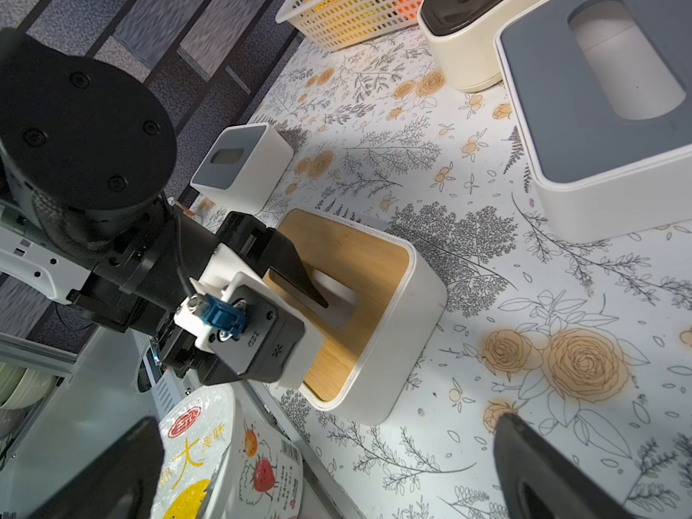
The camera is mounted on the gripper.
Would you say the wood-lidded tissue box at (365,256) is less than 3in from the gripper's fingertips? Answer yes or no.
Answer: No.
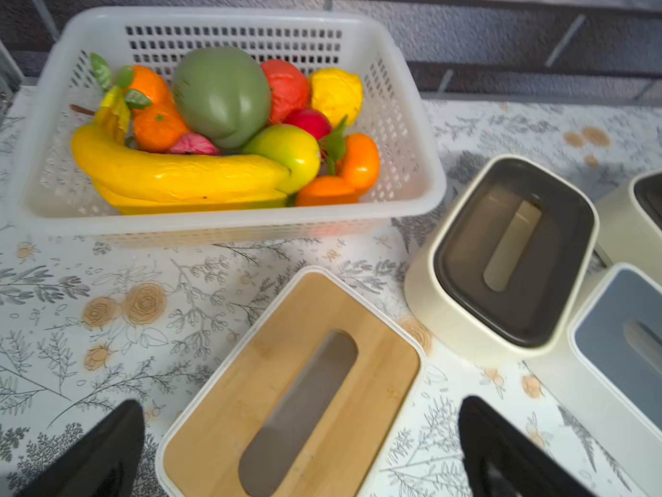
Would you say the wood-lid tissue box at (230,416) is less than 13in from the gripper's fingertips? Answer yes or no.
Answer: Yes.
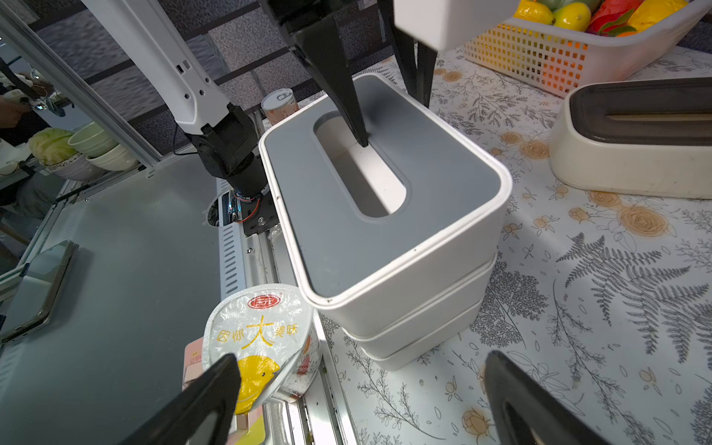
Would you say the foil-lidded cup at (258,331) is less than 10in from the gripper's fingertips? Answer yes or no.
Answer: Yes.
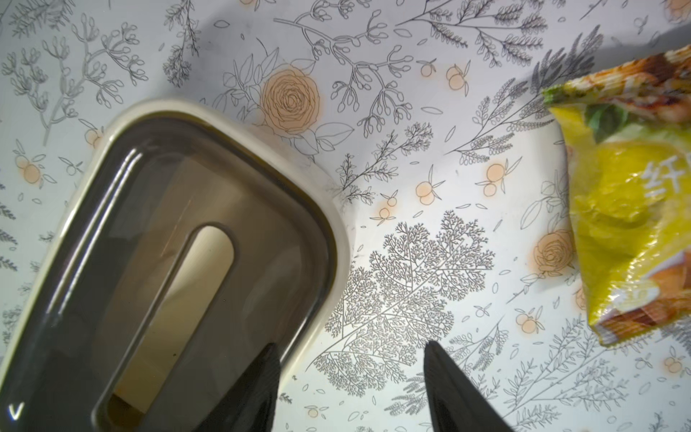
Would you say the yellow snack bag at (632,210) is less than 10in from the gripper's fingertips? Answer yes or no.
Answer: Yes.
